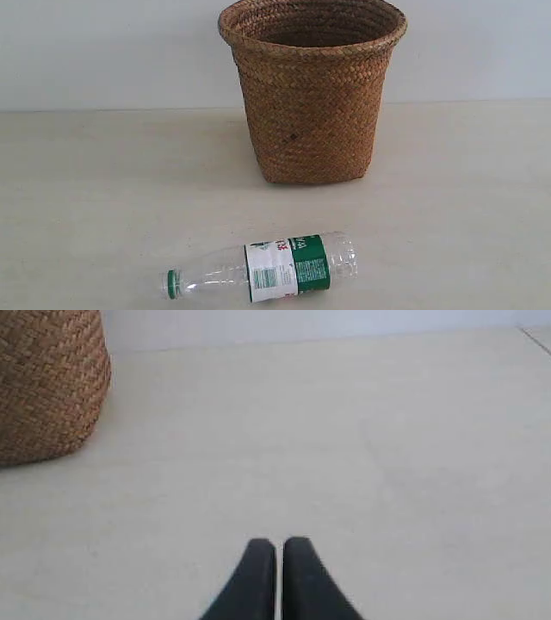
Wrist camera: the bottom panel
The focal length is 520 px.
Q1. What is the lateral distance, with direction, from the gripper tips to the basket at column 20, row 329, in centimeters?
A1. left: 20 centimeters

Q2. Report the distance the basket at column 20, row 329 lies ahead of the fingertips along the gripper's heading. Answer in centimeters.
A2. 31 centimeters

